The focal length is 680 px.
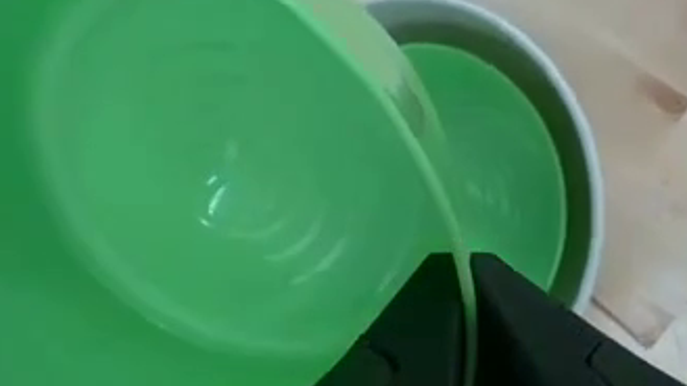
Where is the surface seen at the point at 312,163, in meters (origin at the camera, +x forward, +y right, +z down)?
(0.143, -0.006, -0.006)

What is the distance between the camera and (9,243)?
0.506 ft

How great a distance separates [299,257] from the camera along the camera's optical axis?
0.500 feet

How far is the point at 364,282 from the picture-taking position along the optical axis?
5.76 inches

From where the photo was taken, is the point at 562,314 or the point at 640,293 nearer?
the point at 562,314

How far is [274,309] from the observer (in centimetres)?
15.7

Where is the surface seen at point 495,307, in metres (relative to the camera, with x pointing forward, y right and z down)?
(0.084, 0.019, 0.014)

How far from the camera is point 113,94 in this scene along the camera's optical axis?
14.9 centimetres

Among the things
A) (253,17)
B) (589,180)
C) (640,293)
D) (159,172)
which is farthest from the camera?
(640,293)

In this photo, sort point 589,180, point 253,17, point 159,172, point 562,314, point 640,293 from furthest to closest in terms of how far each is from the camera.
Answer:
point 640,293, point 589,180, point 159,172, point 253,17, point 562,314

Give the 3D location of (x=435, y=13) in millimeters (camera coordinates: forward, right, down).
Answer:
(227, 31, -61)

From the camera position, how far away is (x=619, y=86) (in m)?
0.26

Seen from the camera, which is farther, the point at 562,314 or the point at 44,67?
the point at 44,67

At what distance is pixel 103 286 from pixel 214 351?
0.096ft

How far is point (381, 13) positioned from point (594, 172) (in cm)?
9.3

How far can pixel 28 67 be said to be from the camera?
0.14 meters

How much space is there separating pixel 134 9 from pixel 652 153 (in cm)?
19.8

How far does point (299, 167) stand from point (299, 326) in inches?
1.44

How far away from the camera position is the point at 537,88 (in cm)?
21.0

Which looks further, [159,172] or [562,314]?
[159,172]

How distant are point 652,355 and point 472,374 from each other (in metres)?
0.19

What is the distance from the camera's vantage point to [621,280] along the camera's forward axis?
0.26 m

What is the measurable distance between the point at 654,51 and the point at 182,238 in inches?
7.56
